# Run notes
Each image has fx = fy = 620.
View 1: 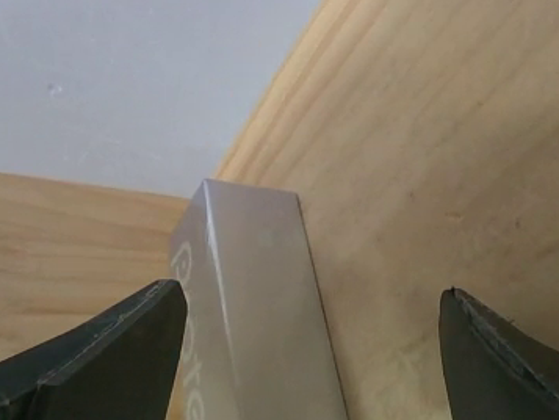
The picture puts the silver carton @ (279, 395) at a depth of 19 cm.
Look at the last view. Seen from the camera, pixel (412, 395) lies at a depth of 17 cm.
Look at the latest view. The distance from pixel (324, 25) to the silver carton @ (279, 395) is 14 cm.
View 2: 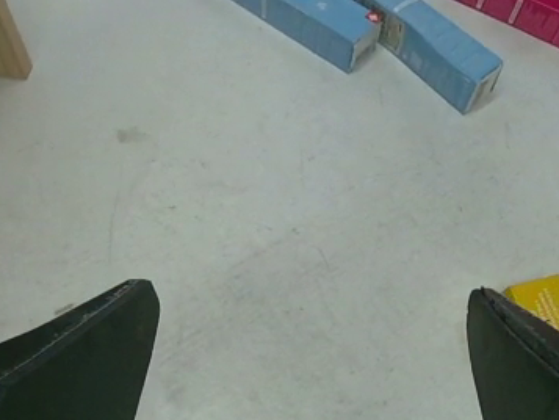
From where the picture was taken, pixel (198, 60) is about 47 cm away.
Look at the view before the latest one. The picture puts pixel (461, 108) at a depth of 16 cm.
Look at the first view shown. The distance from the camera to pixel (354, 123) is 21 cm.
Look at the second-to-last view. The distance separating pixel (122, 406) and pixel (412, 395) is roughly 9 cm.
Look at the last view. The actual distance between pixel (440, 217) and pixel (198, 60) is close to 22 cm.
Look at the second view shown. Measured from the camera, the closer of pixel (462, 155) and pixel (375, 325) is pixel (375, 325).
